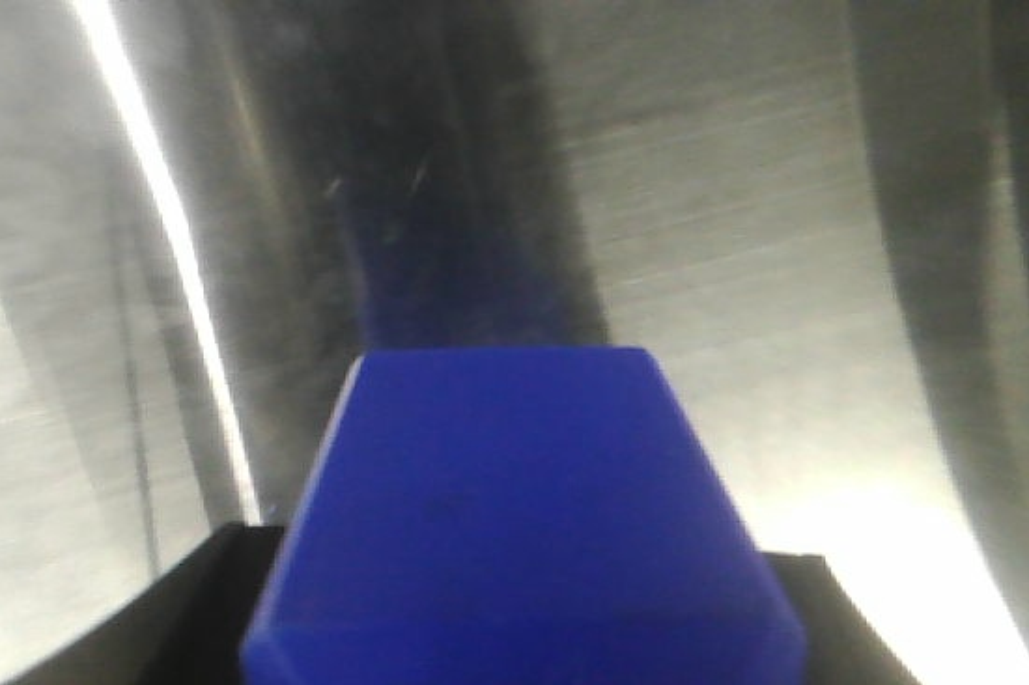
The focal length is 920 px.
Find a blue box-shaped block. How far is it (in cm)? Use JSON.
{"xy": [525, 644], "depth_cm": 7.4}
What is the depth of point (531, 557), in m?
0.082
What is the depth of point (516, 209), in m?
0.200
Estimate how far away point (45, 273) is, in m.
0.209
